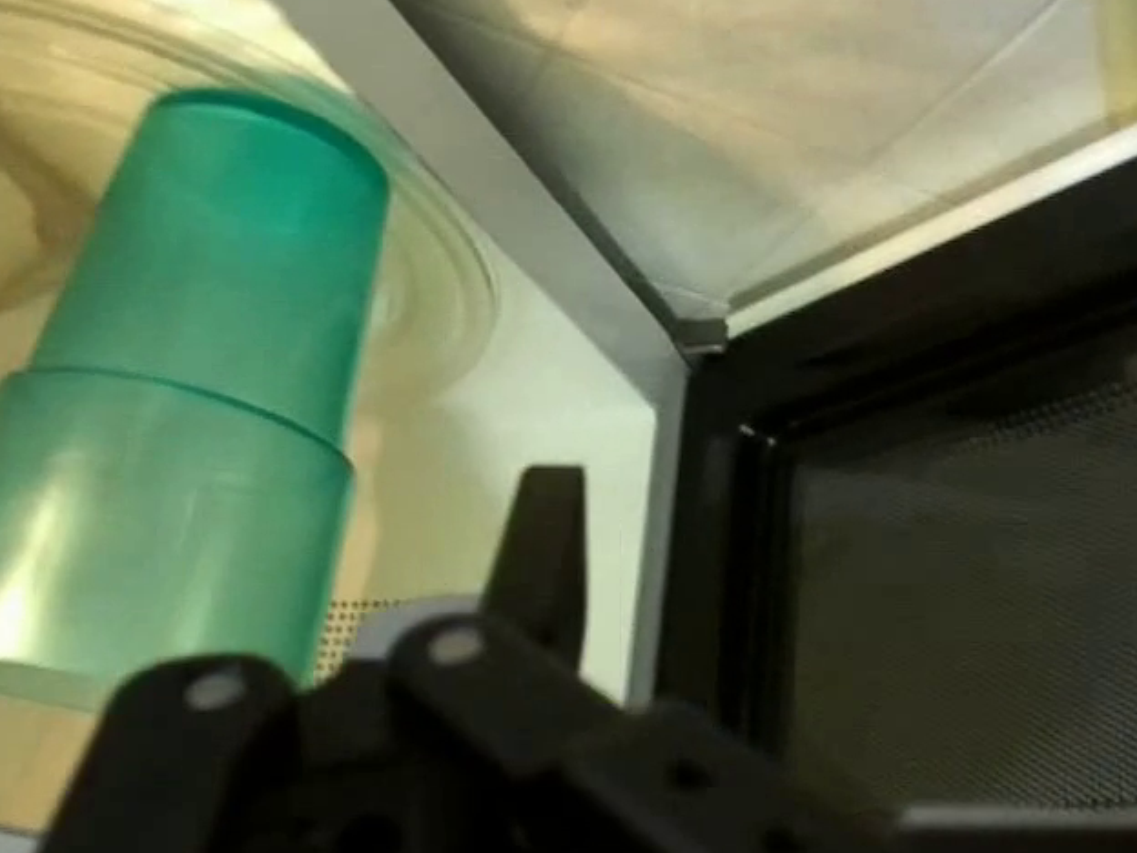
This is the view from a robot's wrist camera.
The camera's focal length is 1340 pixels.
How wide is the green cup, so I know how far to open the claw?
Answer:
7.0 cm
Camera distance of the green cup?
Answer:
28.0 cm
The length of the green cup is what?
Answer:
14.5 cm
